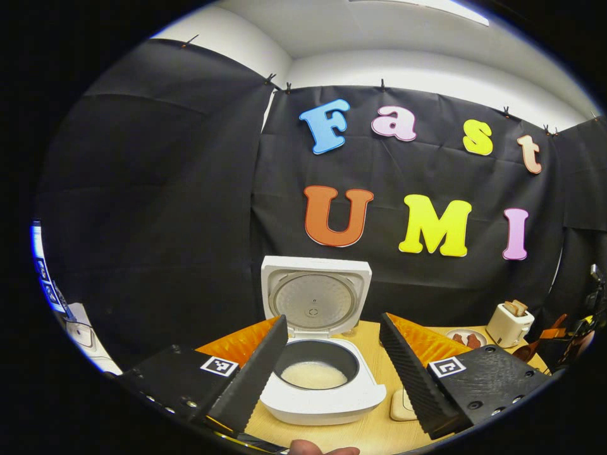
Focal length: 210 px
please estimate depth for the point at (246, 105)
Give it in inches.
Looks like 30.8 inches.

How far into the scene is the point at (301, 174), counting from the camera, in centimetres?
I'd say 91.0 centimetres.

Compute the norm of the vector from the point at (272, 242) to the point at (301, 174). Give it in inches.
15.1 inches or so.

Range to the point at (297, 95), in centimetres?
Looks like 89.2 centimetres.

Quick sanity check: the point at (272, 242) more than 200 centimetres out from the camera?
Nope

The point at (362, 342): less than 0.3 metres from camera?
Nope

